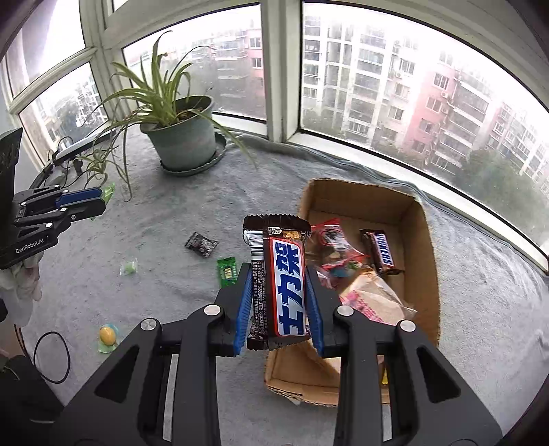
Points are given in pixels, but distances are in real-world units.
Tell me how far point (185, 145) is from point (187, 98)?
13.9cm

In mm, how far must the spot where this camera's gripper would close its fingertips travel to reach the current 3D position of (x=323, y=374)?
153

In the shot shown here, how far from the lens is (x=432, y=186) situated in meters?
0.333

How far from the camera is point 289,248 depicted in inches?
4.47

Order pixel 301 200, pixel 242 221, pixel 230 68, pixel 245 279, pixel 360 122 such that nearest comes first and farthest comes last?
pixel 245 279 → pixel 301 200 → pixel 242 221 → pixel 360 122 → pixel 230 68

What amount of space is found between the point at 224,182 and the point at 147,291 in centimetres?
22.7

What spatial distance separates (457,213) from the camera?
30.8 cm

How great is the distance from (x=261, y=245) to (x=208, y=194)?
0.268m

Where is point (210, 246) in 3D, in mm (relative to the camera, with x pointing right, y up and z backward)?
(-91, -41, -283)

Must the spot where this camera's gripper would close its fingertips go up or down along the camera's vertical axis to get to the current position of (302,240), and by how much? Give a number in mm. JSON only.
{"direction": "up", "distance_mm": 23}

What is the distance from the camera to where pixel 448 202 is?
1.027 ft

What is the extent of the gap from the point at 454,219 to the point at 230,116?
56.6 centimetres

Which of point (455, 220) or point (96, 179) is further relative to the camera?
point (96, 179)

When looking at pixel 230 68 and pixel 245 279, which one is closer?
pixel 245 279

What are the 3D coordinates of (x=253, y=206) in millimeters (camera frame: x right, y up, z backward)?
(-36, 17, -334)

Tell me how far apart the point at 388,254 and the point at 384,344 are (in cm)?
21.1

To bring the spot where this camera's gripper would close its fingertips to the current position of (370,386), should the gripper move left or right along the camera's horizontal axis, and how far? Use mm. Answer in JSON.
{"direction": "right", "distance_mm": 25}

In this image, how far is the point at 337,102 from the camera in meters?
0.347

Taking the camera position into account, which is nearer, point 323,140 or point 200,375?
point 200,375

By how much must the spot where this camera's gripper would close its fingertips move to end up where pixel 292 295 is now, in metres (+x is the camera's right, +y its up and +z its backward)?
(0.007, -0.003, 0.028)

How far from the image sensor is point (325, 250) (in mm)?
245

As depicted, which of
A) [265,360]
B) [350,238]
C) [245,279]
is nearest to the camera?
[245,279]

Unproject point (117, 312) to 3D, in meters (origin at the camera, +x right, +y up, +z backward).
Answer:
(-0.231, -0.139, -0.221)

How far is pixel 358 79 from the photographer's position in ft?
0.957

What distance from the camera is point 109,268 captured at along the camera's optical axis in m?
0.264

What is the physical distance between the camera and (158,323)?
64 mm

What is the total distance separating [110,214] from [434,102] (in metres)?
0.641
